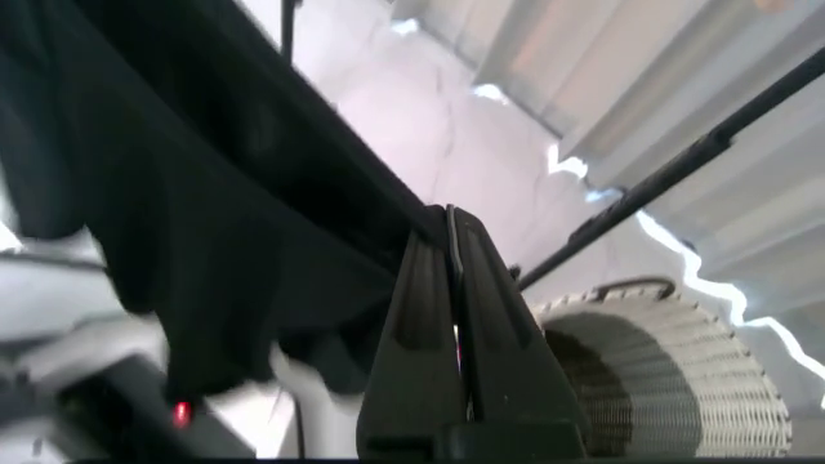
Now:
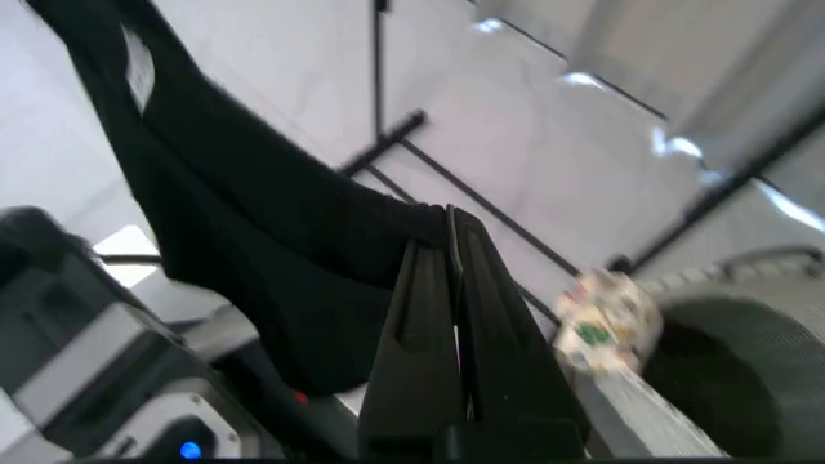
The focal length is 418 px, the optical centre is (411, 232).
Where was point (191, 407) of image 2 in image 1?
[26, 461]
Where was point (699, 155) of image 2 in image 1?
[586, 176]
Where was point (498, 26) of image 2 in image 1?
[414, 28]
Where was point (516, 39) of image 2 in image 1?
[430, 43]
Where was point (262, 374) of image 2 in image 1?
[132, 397]
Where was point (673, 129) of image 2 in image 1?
[567, 150]
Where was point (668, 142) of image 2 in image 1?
[562, 162]
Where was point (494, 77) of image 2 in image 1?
[407, 81]
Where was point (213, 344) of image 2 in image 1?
[67, 365]
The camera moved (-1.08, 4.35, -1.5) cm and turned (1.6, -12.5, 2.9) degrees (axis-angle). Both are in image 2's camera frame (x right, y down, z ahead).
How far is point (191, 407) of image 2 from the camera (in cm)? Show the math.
Match in image 1: (26, 461)
Lens distortion: small
Without the rotation = (26, 461) rotated by (-1.6, 12.5, -2.9) degrees = (174, 455)
Parallax in y = 455 − 407 = 48 px
Pixels from centre = 455 − 232 = 223 px
Depth = (focal length × move down − pixels from centre × move ahead) / parallax = (418 × 4.35 − 223 × (-1.5)) / 48 = (1818.3 − (-334.5)) / 48 = 2152.8 / 48 = 44.9 cm
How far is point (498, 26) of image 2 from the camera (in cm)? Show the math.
Match in image 1: (414, 28)
Lens distortion: small
Without the rotation = (414, 28) rotated by (-1.6, 12.5, -2.9) degrees = (496, 36)
Parallax in y = 36 − 26 = 10 px
Pixels from centre = 36 − 232 = -196 px
Depth = (focal length × move down − pixels from centre × move ahead) / parallax = (418 × 4.35 − (-196) × (-1.5)) / 10 = (1818.3 − 294) / 10 = 1524.3 / 10 = 152.4 cm
